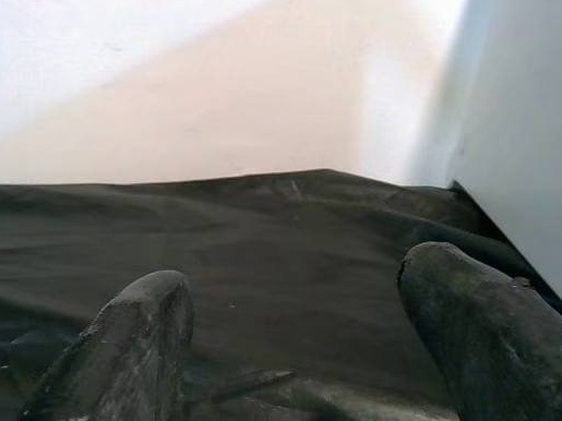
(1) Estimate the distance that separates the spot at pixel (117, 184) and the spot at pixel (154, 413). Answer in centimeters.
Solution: 43.7 centimeters.
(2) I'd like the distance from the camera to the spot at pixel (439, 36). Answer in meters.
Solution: 0.483 meters.
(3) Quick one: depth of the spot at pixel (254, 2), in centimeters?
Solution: 44.2 centimeters.
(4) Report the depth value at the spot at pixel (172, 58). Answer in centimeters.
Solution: 45.4 centimeters.
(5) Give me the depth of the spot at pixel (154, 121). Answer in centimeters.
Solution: 47.7 centimeters.
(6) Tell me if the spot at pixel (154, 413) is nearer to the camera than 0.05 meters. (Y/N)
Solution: N.
